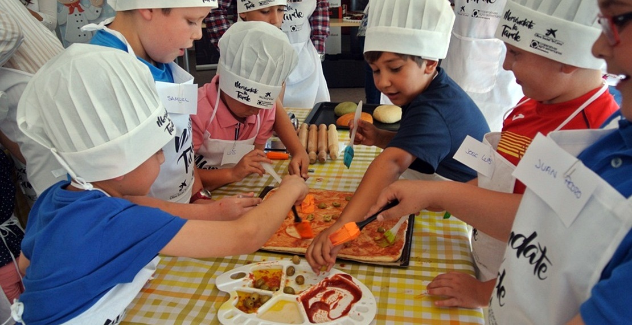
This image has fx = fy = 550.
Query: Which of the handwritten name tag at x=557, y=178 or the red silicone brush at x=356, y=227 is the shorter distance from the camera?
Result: handwritten name tag
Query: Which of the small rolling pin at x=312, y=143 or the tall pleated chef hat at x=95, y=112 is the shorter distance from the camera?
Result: tall pleated chef hat
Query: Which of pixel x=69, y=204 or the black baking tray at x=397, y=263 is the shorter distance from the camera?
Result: pixel x=69, y=204
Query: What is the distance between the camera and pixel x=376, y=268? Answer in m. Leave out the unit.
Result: 1.287
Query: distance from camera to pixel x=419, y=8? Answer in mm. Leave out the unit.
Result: 1484
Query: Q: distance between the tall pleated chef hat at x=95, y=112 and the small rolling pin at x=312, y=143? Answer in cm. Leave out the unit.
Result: 102.7
